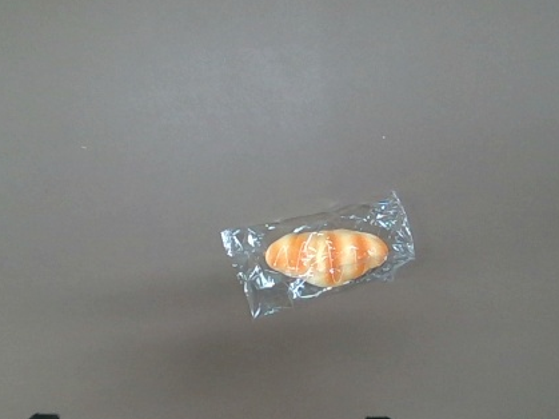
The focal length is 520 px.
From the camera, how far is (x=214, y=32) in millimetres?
556

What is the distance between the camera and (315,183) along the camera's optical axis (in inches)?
22.64

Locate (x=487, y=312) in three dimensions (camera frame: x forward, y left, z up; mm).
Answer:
(593, -234, -117)

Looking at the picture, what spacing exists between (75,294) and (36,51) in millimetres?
269

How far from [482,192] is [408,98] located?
13.2cm

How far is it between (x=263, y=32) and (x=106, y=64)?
172 millimetres

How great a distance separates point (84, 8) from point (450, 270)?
489 millimetres

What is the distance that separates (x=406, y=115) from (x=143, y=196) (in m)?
0.300

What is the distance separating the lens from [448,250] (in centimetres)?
58.6

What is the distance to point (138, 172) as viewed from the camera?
565 mm

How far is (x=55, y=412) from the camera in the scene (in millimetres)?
575

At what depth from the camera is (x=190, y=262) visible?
0.573 metres

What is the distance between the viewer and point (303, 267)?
566 millimetres

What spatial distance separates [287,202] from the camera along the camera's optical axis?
1.887ft

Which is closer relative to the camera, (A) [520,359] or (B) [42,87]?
(B) [42,87]

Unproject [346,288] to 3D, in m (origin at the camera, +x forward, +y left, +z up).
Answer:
(0.582, -0.074, -0.089)

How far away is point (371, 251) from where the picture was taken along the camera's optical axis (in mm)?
566

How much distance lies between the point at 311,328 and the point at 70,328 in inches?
10.84

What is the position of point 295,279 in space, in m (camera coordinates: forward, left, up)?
(0.573, -0.017, -0.078)
